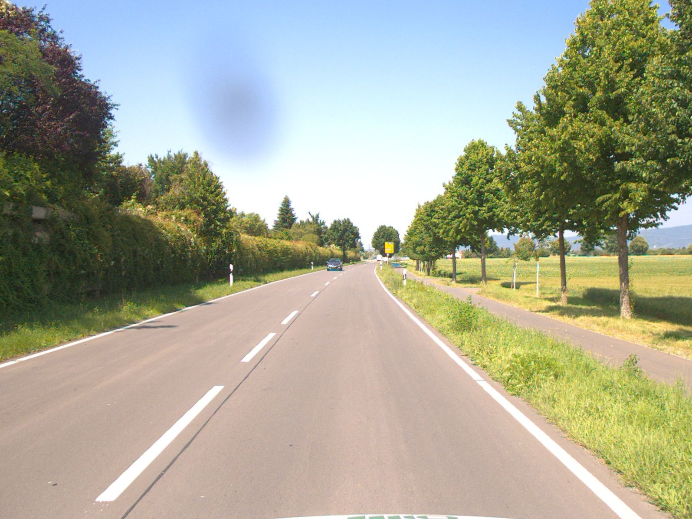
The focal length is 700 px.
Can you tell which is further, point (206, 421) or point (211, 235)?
point (211, 235)

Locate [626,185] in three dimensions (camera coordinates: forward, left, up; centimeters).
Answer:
(2321, -939, 238)

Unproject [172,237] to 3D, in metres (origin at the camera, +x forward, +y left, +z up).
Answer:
(28.07, 6.89, 0.82)

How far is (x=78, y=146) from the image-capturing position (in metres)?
22.5

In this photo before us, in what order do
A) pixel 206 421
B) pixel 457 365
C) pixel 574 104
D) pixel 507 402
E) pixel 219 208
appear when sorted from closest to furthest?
pixel 206 421, pixel 507 402, pixel 457 365, pixel 574 104, pixel 219 208

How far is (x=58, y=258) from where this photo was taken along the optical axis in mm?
17821

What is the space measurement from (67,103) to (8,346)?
984 cm

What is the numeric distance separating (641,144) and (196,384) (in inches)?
491

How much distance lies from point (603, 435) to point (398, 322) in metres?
11.5

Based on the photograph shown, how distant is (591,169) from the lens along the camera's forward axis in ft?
86.5

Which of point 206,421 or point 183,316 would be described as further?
point 183,316

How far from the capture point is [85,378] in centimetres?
895

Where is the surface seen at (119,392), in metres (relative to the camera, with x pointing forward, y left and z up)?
(8.11, 2.59, -1.46)

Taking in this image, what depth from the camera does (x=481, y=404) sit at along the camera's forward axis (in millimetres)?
7485

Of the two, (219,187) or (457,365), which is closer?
(457,365)

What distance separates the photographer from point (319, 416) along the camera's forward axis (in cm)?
688

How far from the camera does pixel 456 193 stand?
179ft

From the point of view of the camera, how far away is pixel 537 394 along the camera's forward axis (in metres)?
7.76

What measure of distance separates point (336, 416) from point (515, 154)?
2117cm

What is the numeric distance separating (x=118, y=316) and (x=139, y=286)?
8.00 m

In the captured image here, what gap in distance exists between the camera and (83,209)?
19.8 meters

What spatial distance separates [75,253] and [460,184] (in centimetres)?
4035

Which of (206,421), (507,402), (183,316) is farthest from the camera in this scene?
(183,316)
